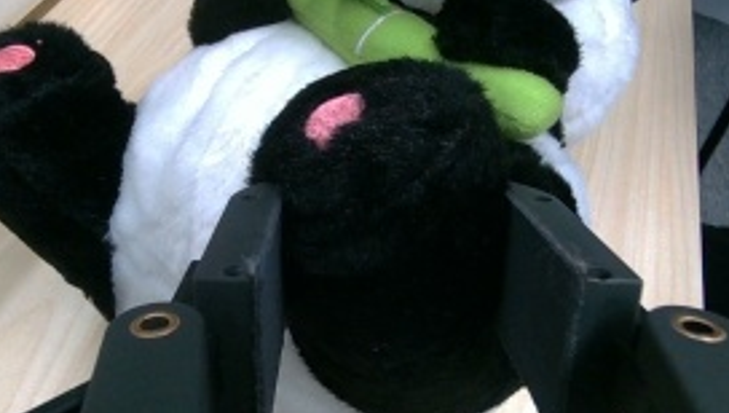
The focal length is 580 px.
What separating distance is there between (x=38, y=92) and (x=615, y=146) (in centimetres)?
24.6

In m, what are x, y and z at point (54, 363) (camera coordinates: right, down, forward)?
(-0.105, 0.053, 0.193)

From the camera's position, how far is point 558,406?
0.07 meters

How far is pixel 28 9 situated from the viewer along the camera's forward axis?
0.27m

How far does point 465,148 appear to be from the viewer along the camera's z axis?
0.11 metres

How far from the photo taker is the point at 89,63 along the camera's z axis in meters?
0.13

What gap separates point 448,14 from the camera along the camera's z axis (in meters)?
0.13

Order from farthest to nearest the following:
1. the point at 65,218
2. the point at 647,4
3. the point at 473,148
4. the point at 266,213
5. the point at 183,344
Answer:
the point at 647,4
the point at 65,218
the point at 473,148
the point at 266,213
the point at 183,344

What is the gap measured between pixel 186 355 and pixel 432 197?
0.06m

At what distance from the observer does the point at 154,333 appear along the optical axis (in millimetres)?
66

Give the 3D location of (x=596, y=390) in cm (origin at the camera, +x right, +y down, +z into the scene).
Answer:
(2.8, 2.2, 7.3)

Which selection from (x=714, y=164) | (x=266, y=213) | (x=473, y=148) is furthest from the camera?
(x=714, y=164)

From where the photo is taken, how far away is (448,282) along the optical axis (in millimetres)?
105

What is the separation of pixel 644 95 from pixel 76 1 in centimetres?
29.8

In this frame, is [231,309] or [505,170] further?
[505,170]

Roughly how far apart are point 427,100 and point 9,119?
3.56 inches

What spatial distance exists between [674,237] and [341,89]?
0.20 meters

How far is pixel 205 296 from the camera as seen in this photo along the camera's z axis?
0.230 feet

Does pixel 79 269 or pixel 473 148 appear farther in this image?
pixel 79 269

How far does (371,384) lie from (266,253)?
0.161 ft

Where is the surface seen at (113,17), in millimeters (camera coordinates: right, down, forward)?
(-128, -97, 286)

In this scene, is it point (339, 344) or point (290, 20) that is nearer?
point (339, 344)

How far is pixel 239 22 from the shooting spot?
14.3 centimetres
